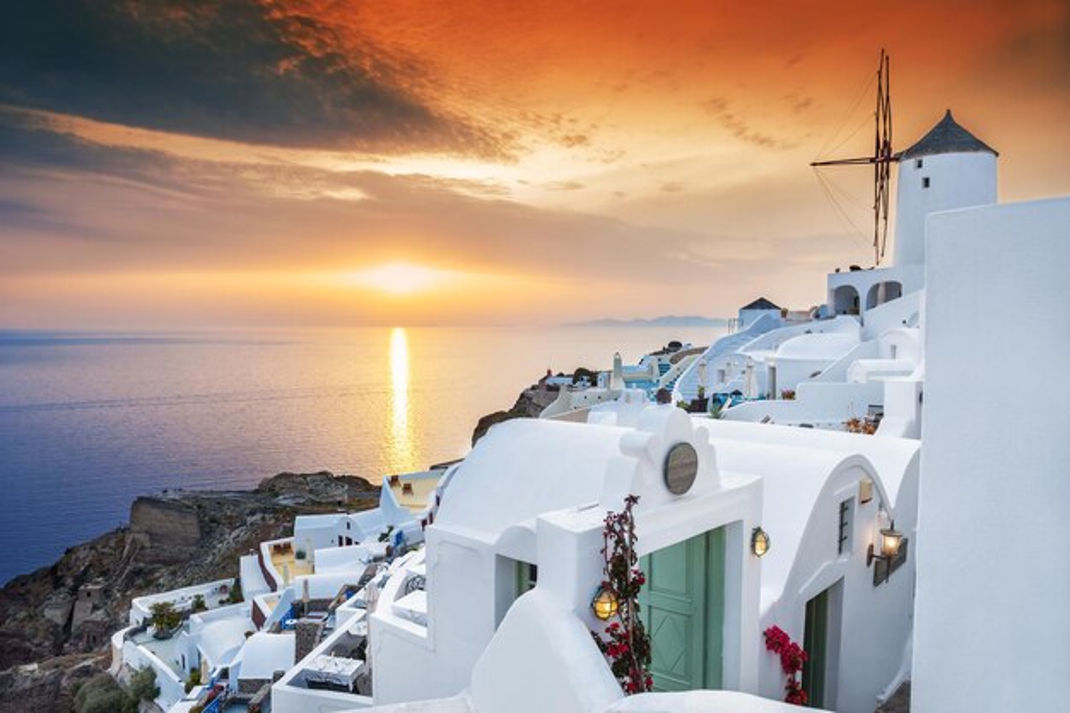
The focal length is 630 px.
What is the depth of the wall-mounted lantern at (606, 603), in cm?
504.3
